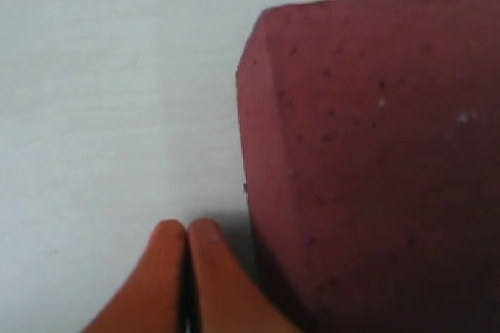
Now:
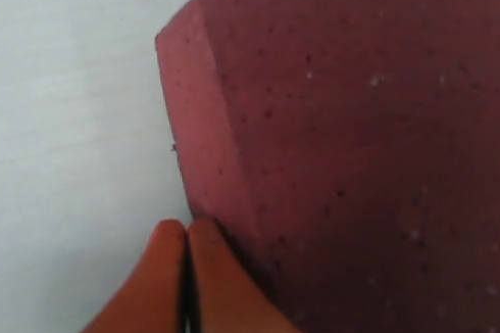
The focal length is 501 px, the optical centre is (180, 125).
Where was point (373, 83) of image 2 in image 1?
moved
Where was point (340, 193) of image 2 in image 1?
moved
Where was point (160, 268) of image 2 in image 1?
on the gripper
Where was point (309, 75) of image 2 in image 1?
moved
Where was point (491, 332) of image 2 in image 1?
out of view
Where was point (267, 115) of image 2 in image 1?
moved
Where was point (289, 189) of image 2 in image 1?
moved
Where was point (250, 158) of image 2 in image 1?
moved
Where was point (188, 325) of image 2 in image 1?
on the gripper
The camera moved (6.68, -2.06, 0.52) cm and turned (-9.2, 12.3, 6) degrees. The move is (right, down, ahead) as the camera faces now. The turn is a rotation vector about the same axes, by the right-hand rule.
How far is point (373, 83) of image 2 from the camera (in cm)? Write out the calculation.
Same point in image 1: it moved, so can't triangulate
Estimated depth: about 10.4 cm
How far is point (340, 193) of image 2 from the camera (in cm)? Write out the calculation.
Same point in image 1: it moved, so can't triangulate
Estimated depth: about 10.0 cm
